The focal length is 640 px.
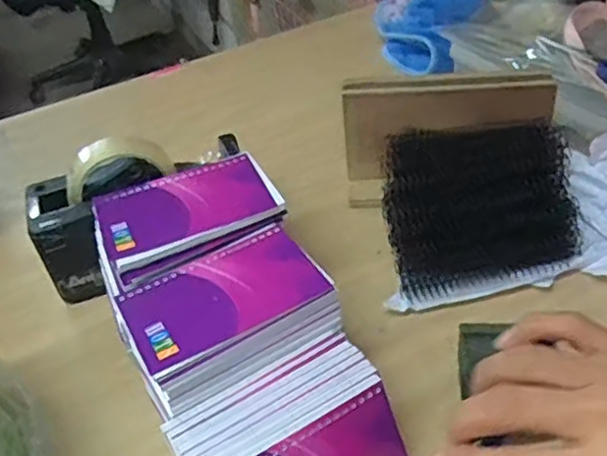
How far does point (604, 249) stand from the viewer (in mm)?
580

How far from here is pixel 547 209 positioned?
1.922 ft

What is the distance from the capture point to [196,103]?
33.67 inches

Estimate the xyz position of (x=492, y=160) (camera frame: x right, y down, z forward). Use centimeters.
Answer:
(17.6, -6.3, 60.1)

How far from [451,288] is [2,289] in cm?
43.4

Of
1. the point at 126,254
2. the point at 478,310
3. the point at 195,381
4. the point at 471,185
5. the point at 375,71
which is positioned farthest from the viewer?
the point at 375,71

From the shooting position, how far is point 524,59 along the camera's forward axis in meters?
0.725

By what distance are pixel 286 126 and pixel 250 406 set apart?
18.18 inches

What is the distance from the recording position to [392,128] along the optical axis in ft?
2.066

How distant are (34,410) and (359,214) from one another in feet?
1.134

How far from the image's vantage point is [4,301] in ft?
2.052

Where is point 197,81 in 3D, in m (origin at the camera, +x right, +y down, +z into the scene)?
(-0.147, -0.204, 0.896)

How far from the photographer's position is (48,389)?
0.556 m

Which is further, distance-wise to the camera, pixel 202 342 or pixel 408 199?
pixel 408 199

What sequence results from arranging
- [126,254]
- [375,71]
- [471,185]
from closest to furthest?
1. [126,254]
2. [471,185]
3. [375,71]

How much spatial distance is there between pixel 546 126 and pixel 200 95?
457mm

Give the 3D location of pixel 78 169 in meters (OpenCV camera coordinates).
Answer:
(-0.203, -0.053, 0.581)

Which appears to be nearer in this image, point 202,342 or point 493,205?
point 202,342

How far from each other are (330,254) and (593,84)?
0.332 m

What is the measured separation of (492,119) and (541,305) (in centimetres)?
18.0

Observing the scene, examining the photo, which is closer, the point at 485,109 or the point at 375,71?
the point at 485,109

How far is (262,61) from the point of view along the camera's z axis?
91.8cm

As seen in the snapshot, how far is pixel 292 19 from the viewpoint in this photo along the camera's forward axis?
207.5 cm
